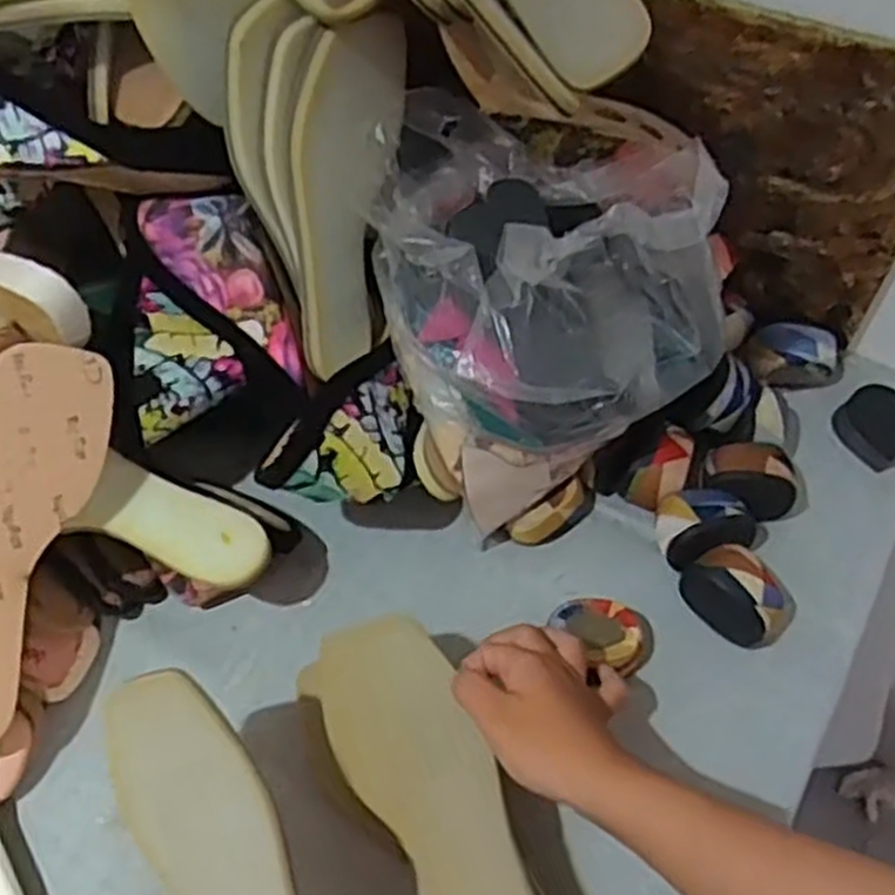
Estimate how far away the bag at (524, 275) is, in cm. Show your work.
Endpoints: (478, 109), (478, 434)
True span ≈ 20.3 cm
Span in the image = 434 − 109 = 325 px
Focal length ≈ 910 px
Distance from the camera = focal length × true span / span in the image = 910 × 20.3 / 325 = 56.8 cm
